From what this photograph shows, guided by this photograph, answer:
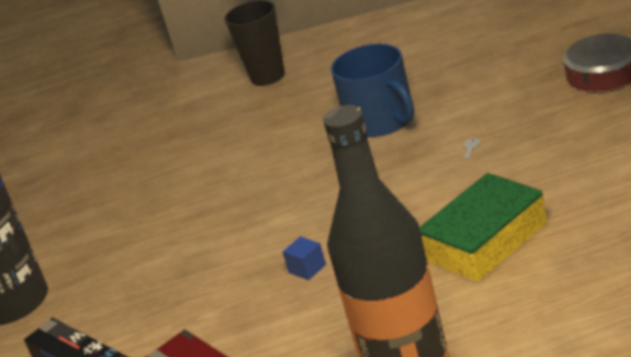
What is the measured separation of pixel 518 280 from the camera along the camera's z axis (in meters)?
1.261

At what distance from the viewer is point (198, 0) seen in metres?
1.783

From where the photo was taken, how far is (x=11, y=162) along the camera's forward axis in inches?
66.79

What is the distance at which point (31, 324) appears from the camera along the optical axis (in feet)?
4.534

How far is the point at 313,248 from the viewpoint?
4.364 ft

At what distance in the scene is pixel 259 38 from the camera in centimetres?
166.4

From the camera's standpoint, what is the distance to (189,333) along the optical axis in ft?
4.131

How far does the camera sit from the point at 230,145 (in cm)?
160.0

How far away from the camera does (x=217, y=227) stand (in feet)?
4.776
